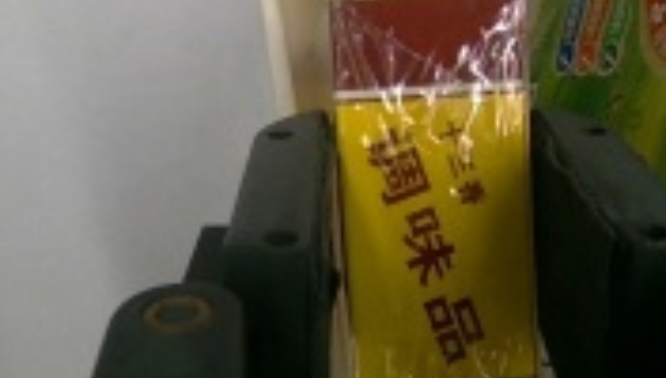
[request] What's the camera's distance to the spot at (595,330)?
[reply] 7.8 centimetres
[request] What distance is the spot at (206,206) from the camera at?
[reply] 22.4 centimetres
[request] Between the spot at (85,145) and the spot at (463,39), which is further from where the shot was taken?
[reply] the spot at (85,145)
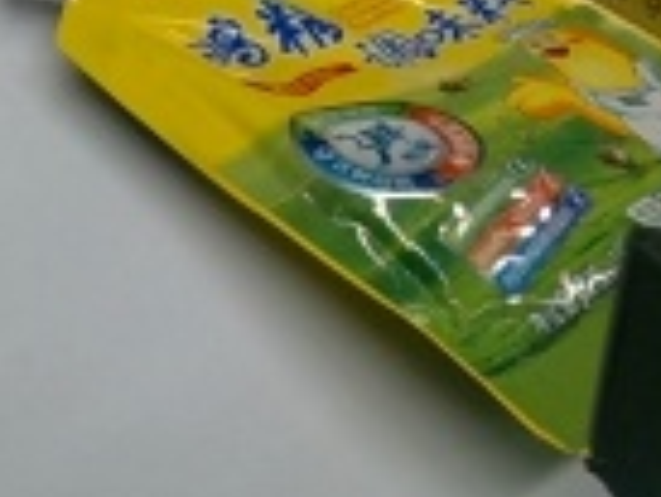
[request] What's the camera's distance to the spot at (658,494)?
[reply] 9.9 centimetres
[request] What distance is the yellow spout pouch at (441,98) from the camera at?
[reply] 25.9 centimetres
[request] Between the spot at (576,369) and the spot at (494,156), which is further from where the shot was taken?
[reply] the spot at (494,156)
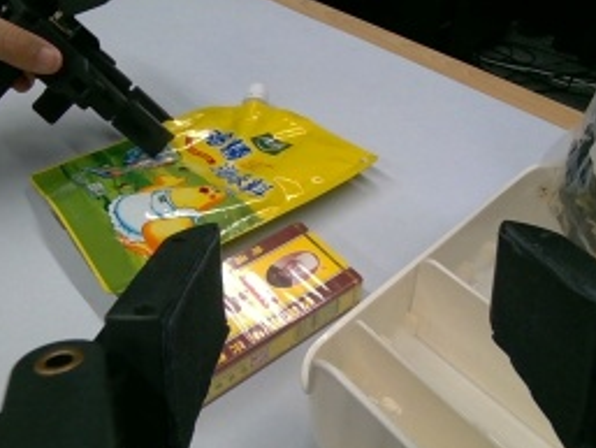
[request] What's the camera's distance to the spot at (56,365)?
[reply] 6.7 centimetres
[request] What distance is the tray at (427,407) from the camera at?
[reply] 19.7 centimetres
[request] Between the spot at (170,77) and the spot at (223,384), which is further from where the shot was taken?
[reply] the spot at (170,77)
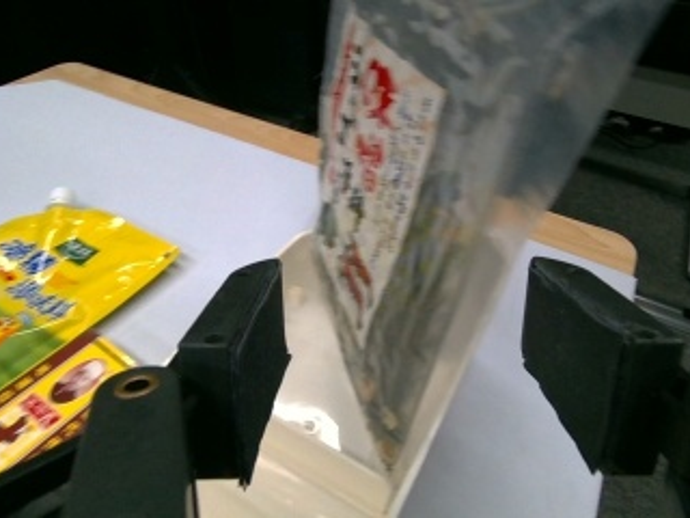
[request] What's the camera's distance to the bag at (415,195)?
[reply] 16.0 centimetres
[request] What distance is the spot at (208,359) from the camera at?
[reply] 6.9 centimetres
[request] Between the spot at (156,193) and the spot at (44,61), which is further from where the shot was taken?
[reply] the spot at (44,61)
